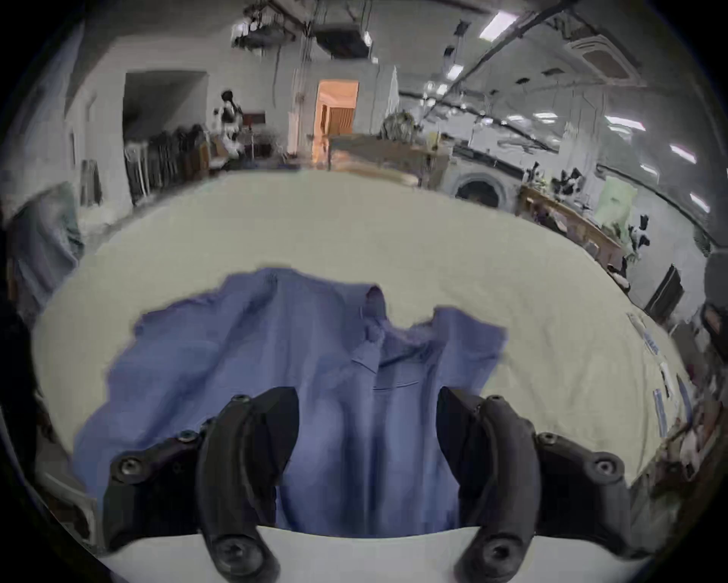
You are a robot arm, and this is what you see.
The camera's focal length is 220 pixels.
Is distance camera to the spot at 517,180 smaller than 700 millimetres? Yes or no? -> No
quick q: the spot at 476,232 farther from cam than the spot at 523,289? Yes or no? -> Yes
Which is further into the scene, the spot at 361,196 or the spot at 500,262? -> spot at 361,196
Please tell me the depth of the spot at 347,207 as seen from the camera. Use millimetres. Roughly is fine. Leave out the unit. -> 508
